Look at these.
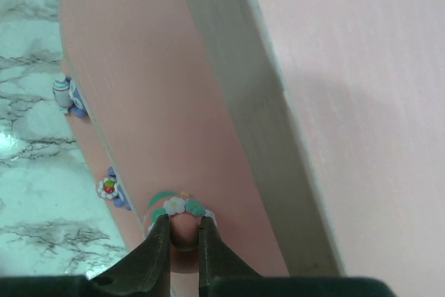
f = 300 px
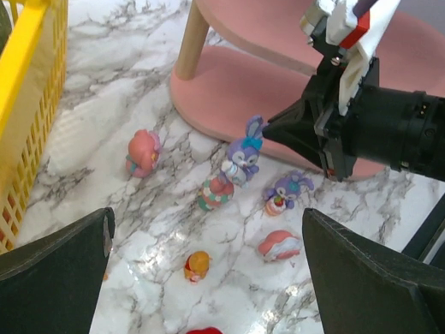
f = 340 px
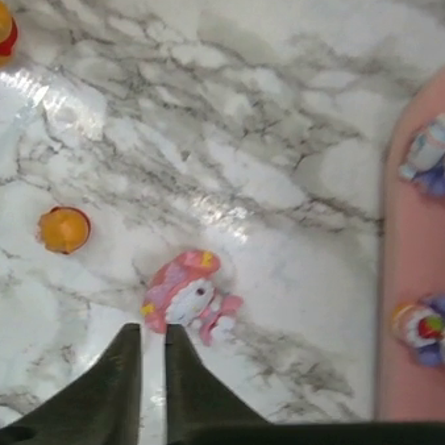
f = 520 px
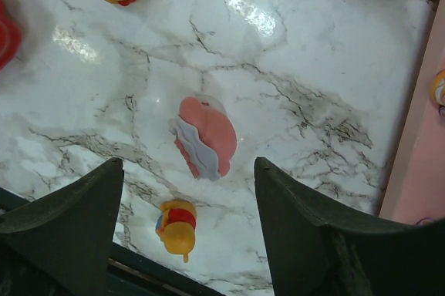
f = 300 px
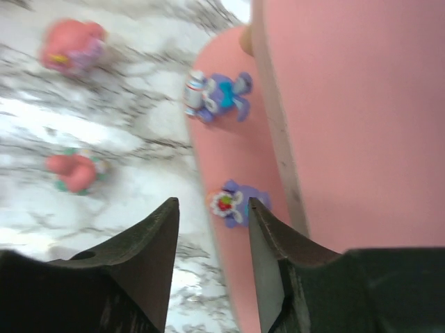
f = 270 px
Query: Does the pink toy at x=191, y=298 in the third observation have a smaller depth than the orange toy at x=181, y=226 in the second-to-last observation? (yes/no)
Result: No.
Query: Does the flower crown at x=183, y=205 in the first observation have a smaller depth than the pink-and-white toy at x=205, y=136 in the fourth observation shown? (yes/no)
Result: Yes.
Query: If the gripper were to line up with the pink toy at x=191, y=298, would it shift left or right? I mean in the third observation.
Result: Right.
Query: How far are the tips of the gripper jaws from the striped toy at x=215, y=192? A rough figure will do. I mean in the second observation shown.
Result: 27 centimetres.
